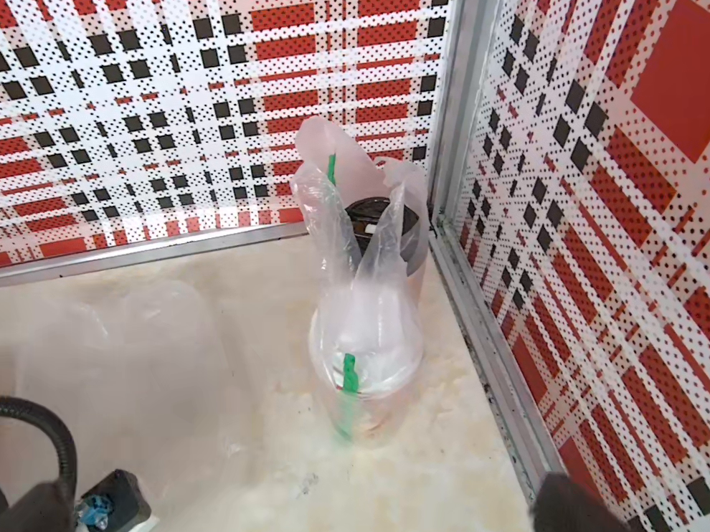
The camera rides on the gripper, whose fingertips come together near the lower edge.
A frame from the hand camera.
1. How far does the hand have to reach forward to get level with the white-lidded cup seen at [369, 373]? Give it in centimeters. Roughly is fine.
20 cm
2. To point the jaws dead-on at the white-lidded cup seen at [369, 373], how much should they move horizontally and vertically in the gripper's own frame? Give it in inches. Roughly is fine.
Right 2 in, down 6 in
